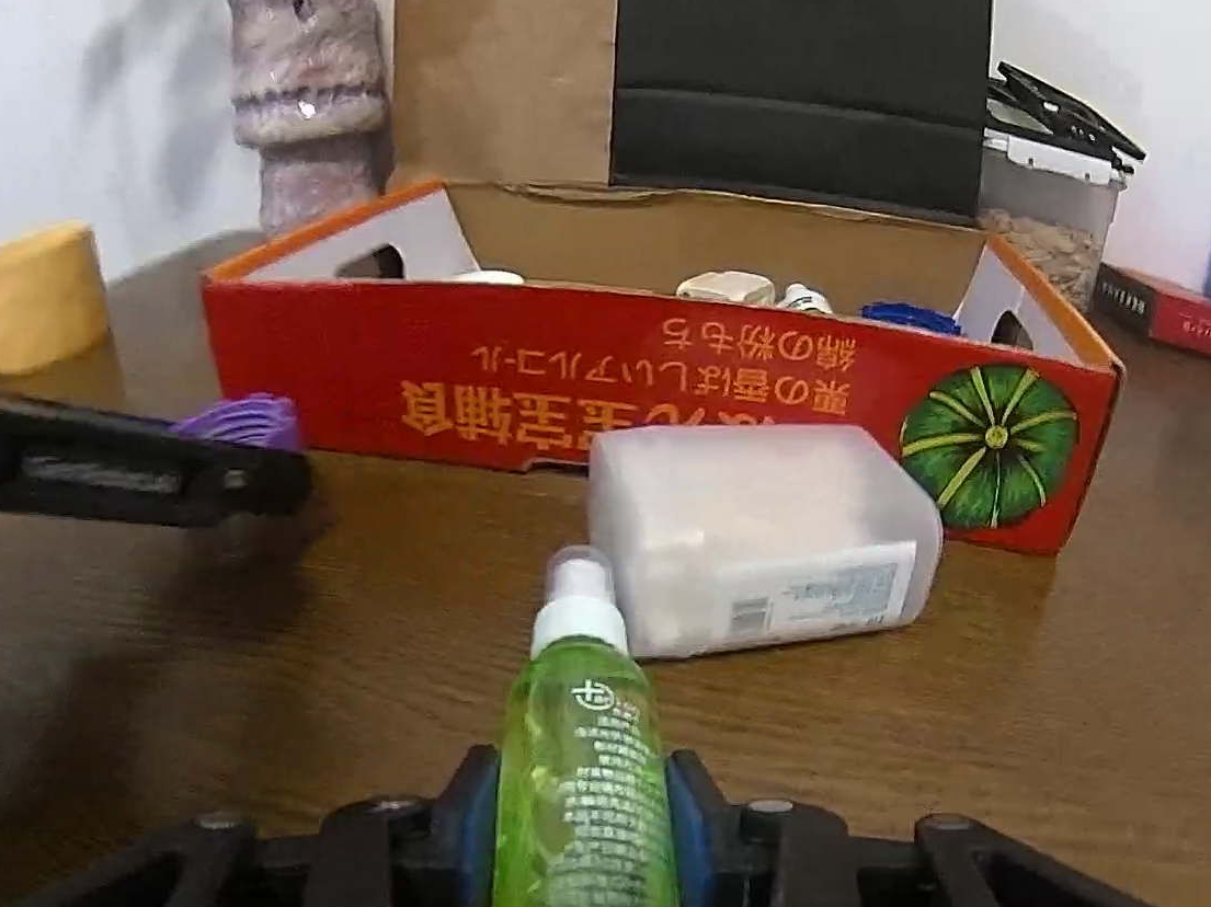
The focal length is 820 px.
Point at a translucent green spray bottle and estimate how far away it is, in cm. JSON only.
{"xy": [584, 898], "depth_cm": 10.2}
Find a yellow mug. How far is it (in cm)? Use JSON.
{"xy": [36, 296], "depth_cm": 39.6}
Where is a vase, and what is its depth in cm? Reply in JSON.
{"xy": [310, 73], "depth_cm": 53.3}
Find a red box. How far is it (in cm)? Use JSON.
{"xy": [481, 375], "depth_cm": 26.6}
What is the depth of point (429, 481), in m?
0.283
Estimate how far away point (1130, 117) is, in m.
0.465
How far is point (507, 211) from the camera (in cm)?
45.2
